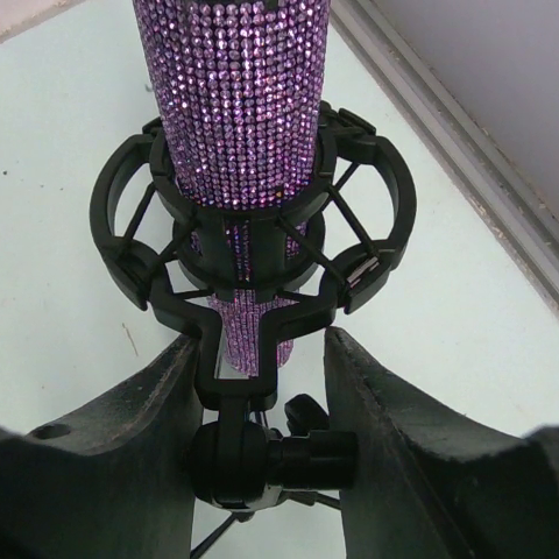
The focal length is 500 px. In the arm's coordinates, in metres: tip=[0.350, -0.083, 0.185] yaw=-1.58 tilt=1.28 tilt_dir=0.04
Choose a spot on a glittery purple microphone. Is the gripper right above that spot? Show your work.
Glittery purple microphone: at (234, 55)
Spot straight below the gripper: (266, 339)
Error right in the picture ~ 0.004 m
Error up in the picture ~ 0.045 m
Picture right, in the arm's axes = (cos(yaw), sin(yaw)) = (cos(-1.58), sin(-1.58)) = (-0.009, -1.000)
Picture up, in the arm's axes = (-sin(yaw), cos(yaw)) = (1.000, -0.009)
Move = error right * picture right + error up * picture up = 0.004 * (-0.009, -1.000) + 0.045 * (1.000, -0.009) = (0.045, -0.004) m
New position = tip + move = (0.350, -0.083) + (0.045, -0.004) = (0.395, -0.087) m
Length of the move = sqrt(0.045**2 + (-0.004)**2) = 0.045 m
Lined up (within 0.02 m)? 0.045 >= 0.02, so no
